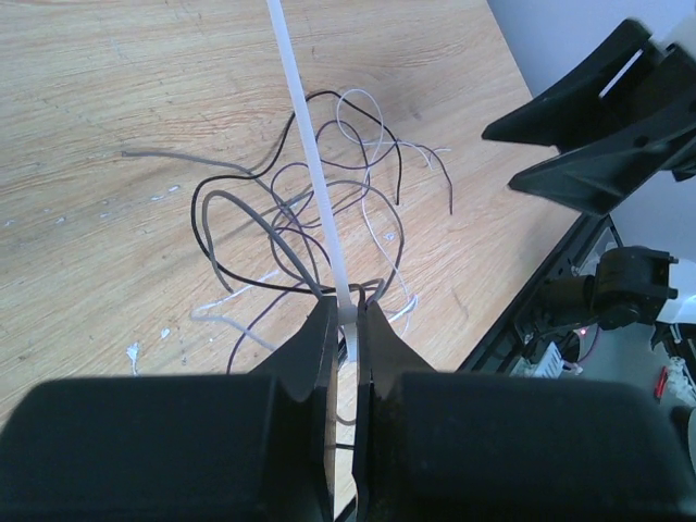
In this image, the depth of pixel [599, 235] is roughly 75.5 cm.
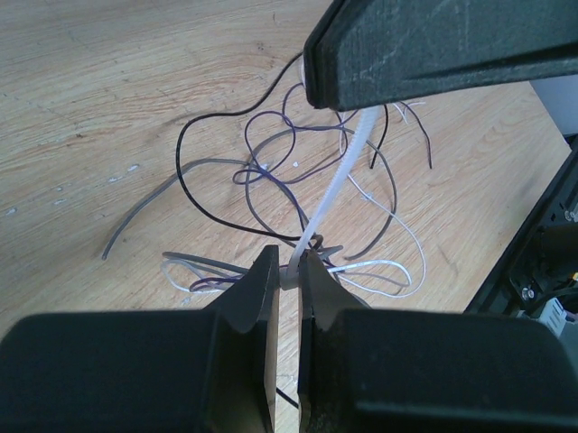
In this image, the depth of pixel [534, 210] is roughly 50.1 cm.
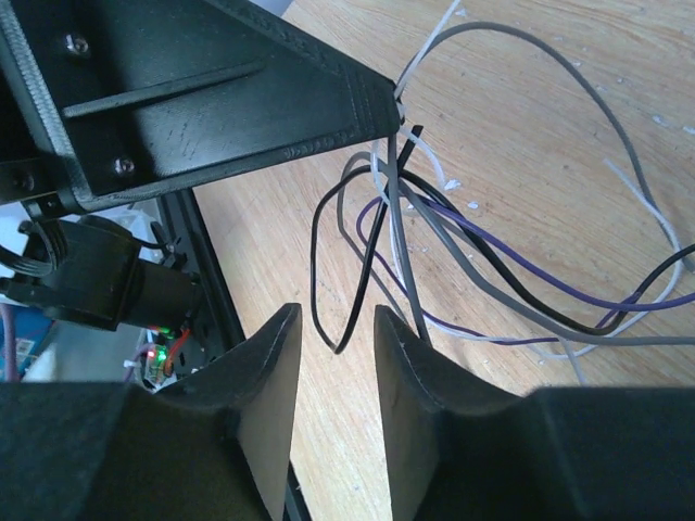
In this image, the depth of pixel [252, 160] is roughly 11.0 cm.
